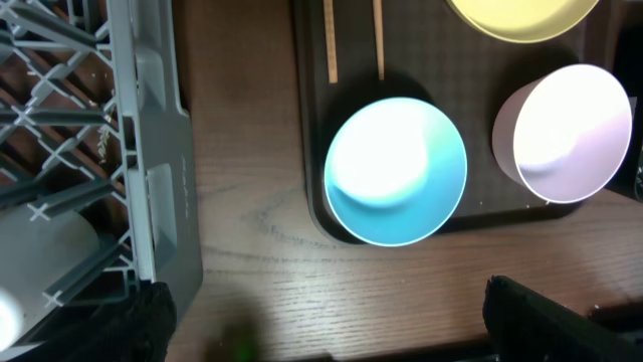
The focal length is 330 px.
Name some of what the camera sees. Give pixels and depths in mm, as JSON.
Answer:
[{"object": "bowl", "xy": [396, 172], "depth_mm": 303}]

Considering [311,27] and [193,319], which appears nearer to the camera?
[311,27]

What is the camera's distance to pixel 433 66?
0.30 metres

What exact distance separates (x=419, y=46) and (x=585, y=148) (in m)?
0.20

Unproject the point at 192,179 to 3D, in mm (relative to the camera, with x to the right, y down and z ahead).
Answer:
(-109, -2, 273)

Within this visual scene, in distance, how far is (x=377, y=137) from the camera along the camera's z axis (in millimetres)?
294

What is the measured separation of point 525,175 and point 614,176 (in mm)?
100

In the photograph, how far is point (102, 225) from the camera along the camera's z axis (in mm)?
273

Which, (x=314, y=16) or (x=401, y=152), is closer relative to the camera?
(x=314, y=16)

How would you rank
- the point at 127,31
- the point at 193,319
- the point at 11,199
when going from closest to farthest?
the point at 127,31 → the point at 11,199 → the point at 193,319

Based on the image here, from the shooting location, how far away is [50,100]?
0.24 m

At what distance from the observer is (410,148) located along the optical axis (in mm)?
300

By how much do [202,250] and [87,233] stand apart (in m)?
0.09

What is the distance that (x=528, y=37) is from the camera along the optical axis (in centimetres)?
29.6

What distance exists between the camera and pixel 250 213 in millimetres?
296

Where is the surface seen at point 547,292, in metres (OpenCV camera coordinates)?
(0.251, 0.123, 0.362)

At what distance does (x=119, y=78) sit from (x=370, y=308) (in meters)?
0.29

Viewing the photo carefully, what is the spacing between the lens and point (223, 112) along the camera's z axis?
0.909 ft
